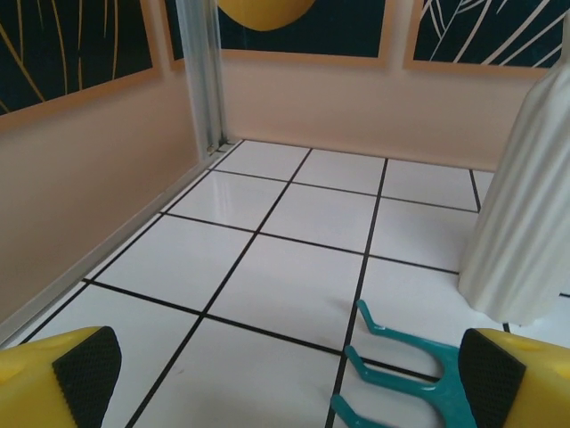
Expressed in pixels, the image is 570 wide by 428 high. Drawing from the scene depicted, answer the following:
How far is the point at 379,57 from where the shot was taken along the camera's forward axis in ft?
1.42

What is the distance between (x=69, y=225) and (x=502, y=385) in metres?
0.35

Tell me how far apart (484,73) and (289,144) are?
26.1 cm

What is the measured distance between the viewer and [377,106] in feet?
1.51

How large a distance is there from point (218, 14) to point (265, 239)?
332mm

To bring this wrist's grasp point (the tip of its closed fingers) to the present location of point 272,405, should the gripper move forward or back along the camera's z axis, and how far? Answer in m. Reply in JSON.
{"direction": "forward", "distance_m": 0.100}

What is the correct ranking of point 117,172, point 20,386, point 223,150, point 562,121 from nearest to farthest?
point 20,386 → point 562,121 → point 117,172 → point 223,150

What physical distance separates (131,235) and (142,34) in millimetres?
231

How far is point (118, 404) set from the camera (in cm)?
19.5

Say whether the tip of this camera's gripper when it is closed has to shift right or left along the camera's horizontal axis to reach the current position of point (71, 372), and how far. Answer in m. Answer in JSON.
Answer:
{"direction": "left", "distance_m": 0.047}

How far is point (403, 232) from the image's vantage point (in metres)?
0.33

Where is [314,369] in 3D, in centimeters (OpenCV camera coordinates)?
(1.9, 9.2, 21.1)

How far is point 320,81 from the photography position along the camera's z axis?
469mm

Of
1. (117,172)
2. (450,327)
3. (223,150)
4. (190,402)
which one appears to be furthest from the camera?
(223,150)

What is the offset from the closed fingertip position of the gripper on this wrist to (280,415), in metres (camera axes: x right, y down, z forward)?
(-0.003, 0.073, 0.096)

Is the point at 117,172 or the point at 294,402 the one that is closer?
the point at 294,402

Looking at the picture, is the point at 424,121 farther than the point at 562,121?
Yes

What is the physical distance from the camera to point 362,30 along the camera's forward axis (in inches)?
16.70

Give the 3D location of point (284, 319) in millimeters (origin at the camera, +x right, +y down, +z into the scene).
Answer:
(1, 71, 243)

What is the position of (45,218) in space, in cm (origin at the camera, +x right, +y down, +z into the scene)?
(-20.6, 0.2, 30.3)

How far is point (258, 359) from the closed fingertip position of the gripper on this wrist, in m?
0.14

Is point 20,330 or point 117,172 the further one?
point 117,172

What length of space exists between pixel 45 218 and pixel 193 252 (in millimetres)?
132

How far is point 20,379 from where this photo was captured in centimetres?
6.5

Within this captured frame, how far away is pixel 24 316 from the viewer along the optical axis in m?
0.25

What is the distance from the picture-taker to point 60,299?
259 millimetres
